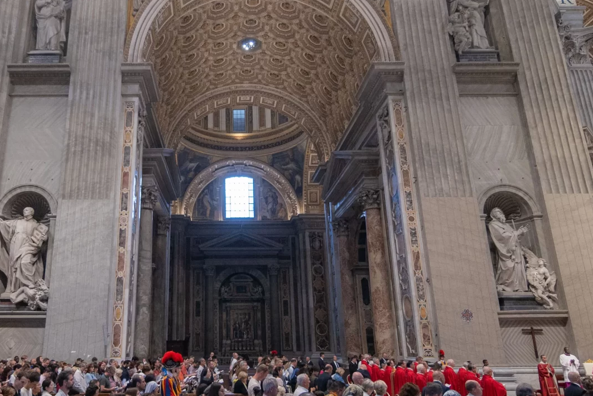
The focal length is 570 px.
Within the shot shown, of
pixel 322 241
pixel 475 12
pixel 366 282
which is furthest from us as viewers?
pixel 322 241

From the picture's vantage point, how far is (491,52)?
1433 cm

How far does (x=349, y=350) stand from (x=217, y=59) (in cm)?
1083

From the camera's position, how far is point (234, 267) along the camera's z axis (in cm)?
2908

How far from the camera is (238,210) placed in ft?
101

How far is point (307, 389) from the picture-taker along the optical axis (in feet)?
23.3

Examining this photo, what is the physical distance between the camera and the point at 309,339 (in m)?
26.1

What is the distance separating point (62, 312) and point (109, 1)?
7527 mm

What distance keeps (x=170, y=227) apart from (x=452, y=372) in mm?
16930

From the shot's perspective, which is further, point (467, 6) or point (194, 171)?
point (194, 171)

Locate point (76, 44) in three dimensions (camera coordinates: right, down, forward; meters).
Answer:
(-5.27, -3.63, 12.89)

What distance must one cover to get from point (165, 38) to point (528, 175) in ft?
31.9

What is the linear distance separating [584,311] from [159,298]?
47.4 feet

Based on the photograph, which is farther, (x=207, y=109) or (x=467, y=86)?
(x=207, y=109)

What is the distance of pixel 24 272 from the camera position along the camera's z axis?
1129cm

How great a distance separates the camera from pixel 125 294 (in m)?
11.6

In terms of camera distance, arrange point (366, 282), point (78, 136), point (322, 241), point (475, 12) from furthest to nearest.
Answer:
point (322, 241) → point (366, 282) → point (475, 12) → point (78, 136)

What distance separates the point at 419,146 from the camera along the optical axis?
1320 cm

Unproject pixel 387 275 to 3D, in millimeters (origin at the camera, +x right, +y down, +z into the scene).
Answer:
(2384, 2125, 16447)

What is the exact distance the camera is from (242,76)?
21008 millimetres

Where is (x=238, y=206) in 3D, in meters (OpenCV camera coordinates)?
(-3.37, 0.43, 30.72)

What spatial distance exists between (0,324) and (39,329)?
811 millimetres
